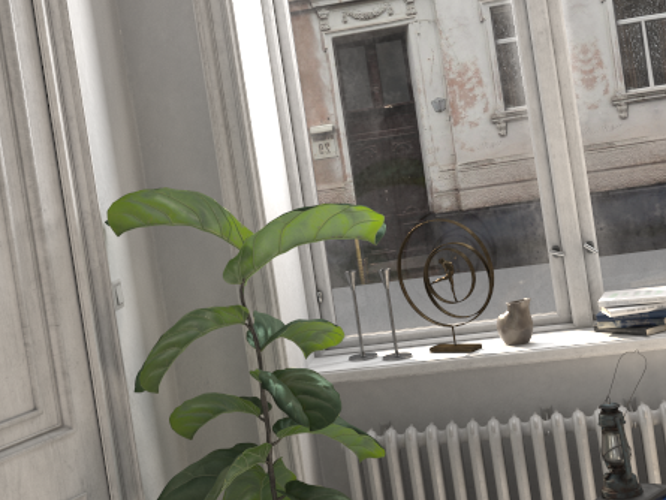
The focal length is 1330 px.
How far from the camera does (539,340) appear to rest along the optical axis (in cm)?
430

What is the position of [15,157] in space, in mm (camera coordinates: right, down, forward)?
(-792, -229, 3258)

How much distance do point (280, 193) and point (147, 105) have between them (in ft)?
1.81

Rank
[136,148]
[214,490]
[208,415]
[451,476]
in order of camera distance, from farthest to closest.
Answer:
[451,476], [136,148], [208,415], [214,490]

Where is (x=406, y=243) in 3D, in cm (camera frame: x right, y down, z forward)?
(24, -2, 450)

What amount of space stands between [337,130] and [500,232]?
636mm

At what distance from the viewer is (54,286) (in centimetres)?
331

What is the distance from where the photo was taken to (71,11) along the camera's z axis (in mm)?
3583

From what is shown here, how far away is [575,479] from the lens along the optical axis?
4.28 meters

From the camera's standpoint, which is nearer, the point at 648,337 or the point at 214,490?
the point at 214,490

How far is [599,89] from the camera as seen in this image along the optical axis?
171 inches

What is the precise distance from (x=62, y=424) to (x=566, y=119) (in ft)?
6.43

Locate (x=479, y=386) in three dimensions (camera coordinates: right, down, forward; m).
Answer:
(0.46, 0.43, 4.29)

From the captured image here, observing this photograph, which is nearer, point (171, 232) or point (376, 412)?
point (171, 232)

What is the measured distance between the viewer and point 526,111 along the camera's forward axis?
173 inches

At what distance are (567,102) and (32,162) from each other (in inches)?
73.7

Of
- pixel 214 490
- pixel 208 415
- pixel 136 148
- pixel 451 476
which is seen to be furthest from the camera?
pixel 451 476

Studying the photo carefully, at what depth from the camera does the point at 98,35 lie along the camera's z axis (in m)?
3.80

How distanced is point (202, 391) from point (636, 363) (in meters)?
1.34

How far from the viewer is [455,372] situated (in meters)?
4.29

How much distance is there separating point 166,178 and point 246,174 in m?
0.25

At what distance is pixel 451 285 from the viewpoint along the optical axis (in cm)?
429
